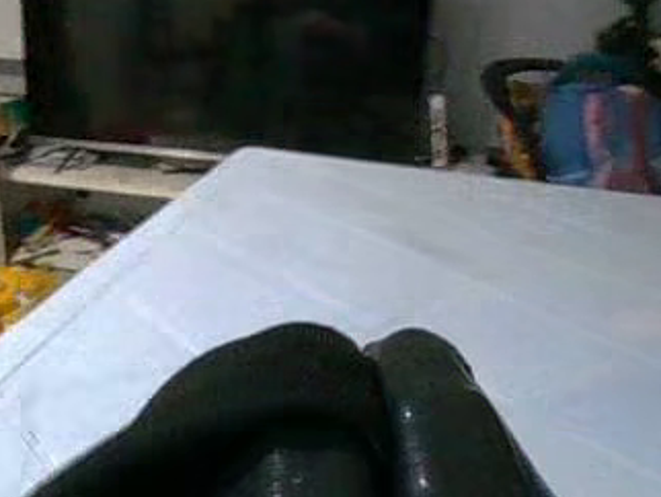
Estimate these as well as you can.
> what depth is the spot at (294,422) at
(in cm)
Seen from the camera, the spot at (294,422) lies at a depth of 6.6 centimeters.
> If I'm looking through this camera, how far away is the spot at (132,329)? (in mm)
The spot at (132,329) appears at a camera distance of 472 millimeters.
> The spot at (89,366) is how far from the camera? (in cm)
In this image, the depth of the spot at (89,366) is roughly 42.4 centimeters.
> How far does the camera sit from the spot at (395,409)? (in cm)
The estimated depth of the spot at (395,409) from the camera is 7.4 centimeters.
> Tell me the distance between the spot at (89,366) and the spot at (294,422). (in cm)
The straight-line distance between the spot at (89,366) and the spot at (294,422) is 38.2 centimeters.
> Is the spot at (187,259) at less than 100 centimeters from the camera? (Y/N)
Y
